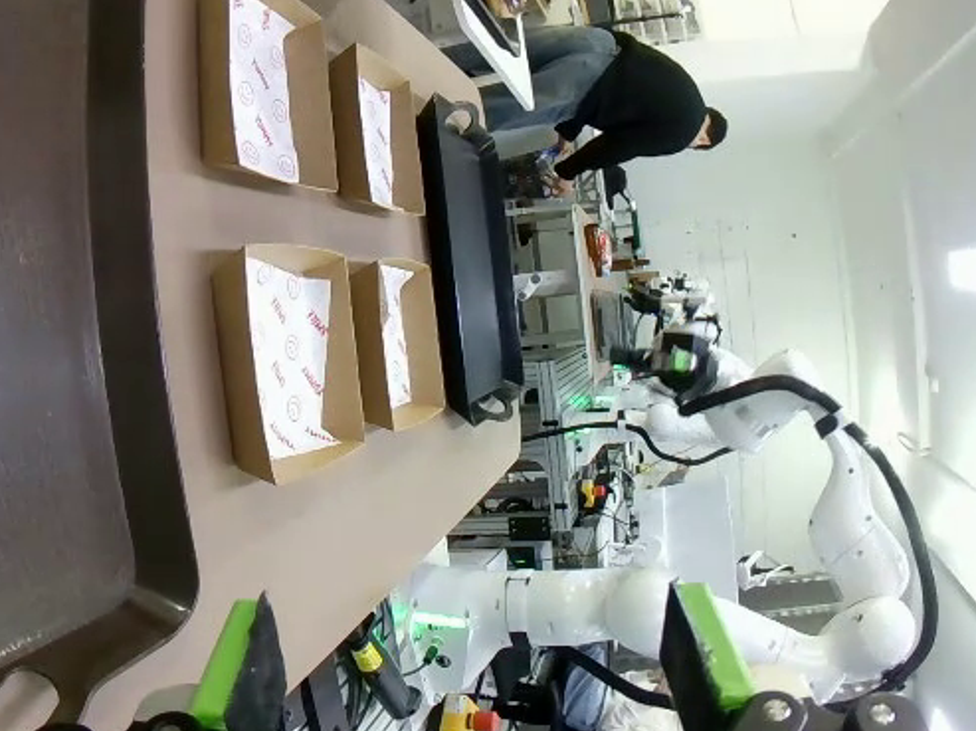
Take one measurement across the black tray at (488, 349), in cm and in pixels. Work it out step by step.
Physical size: about 41.5 cm
Opposite edges: (453, 104), (488, 419)
Apparent size = sqrt((488 - 453)^2 + (419 - 104)^2) = 317 px
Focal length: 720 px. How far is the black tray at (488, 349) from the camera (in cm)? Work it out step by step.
Depth = focal length * physical size / apparent size = 720 * 41.5 / 317 = 94.3 cm
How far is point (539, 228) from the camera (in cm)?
298.7
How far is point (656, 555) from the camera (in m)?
2.784
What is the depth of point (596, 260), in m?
2.846
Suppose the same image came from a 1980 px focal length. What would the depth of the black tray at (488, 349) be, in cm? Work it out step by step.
Depth = focal length * physical size / apparent size = 1980 * 41.5 / 317 = 259.2 cm
